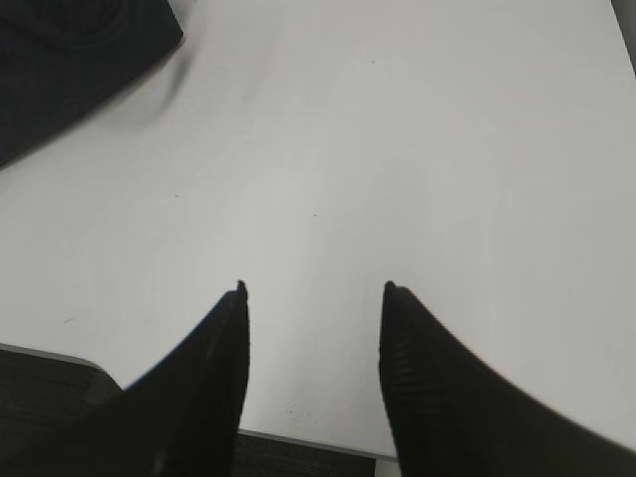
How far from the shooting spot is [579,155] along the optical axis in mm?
465

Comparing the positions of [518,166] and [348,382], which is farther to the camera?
[518,166]

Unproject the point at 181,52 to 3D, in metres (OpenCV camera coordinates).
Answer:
(-0.143, -0.173, 0.504)

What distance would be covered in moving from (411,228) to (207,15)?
1.103 feet

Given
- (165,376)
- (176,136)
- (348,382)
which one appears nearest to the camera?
(165,376)

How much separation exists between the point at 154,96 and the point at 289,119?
130 mm

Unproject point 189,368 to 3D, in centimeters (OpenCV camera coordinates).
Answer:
(-2.2, 2.5, 8.2)

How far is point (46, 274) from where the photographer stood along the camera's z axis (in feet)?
1.172

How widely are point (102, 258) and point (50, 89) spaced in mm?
141

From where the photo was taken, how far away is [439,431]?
2.97 inches

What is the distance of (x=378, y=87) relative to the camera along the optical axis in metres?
0.497

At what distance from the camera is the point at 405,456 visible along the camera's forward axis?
0.100 metres

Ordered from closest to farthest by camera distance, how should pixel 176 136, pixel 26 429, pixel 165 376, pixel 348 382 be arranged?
pixel 165 376 < pixel 348 382 < pixel 176 136 < pixel 26 429

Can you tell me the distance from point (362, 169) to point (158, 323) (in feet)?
0.698

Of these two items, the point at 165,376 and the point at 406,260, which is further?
the point at 406,260

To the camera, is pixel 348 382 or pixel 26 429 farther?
pixel 26 429

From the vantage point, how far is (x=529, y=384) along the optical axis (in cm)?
33.9

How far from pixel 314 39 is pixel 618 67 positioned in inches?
13.39

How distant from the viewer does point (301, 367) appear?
0.334 metres

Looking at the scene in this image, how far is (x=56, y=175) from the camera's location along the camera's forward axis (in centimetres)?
40.7

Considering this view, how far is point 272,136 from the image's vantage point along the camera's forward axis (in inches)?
17.68

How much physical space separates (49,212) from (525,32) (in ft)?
1.743

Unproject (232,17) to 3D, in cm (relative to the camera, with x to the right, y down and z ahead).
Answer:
(-9.8, -22.5, 54.4)
